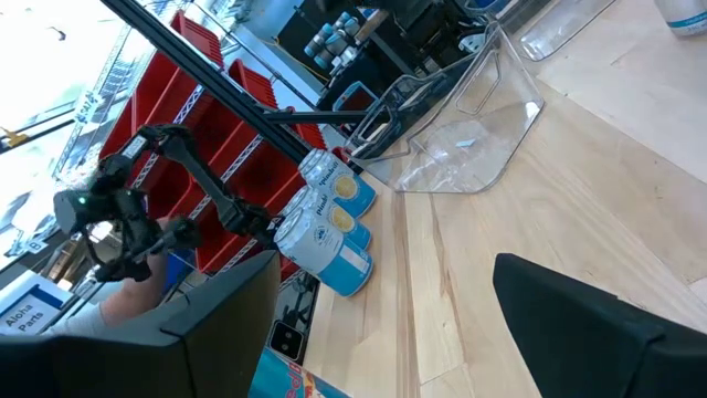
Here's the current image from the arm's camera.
Looking at this photo, is pixel [673, 264] or pixel [299, 320] farther from where the picture was taken?
=> pixel [299, 320]
Please determine how far apart pixel [624, 85] and pixel [555, 136] are. I need it in cm.
=> 7.0 cm
how far away is pixel [613, 30] from pixel [673, 264]
I need it in cm.
=> 31.3 cm
Has pixel [312, 180] got more than 90 cm of space between it and the camera?
=> nope
Find which of pixel [619, 263] and pixel [555, 136] lies farther from the camera.
=> pixel [555, 136]
How far into the scene is pixel [613, 30], counting from the camera (cm)?
=> 39.2 cm
